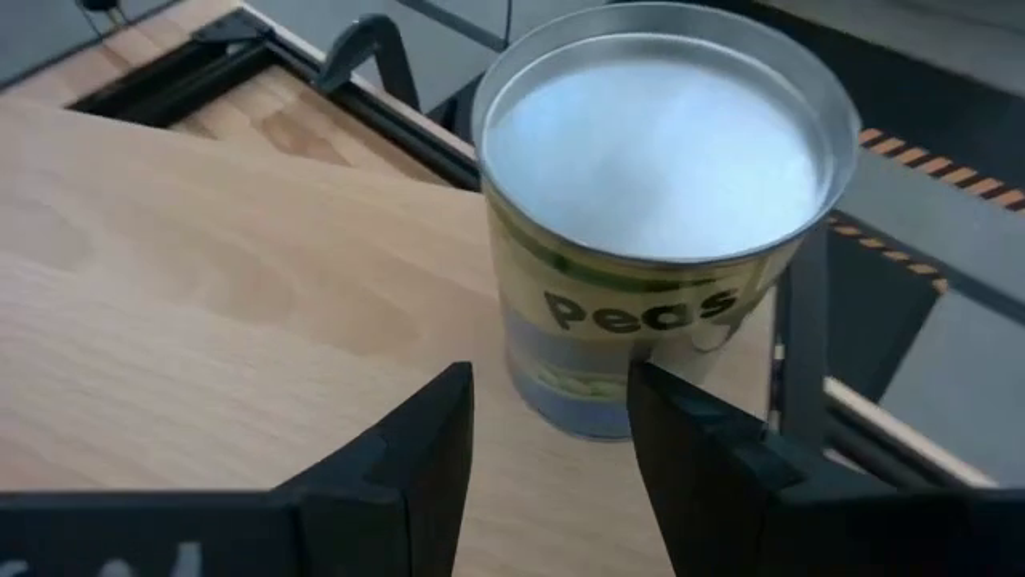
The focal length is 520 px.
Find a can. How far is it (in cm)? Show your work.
Position in the image: (667, 121)
Opposite edges: (481, 85), (760, 298)
Apparent span = sqrt((760 - 481)^2 + (298 - 85)^2) = 351 px
Physical span: about 6.9 cm
Distance = focal length * physical span / apparent span = 520 * 6.9 / 351 = 10.2 cm
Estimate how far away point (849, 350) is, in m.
1.18
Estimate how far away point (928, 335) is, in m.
1.24
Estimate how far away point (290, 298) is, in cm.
19.7
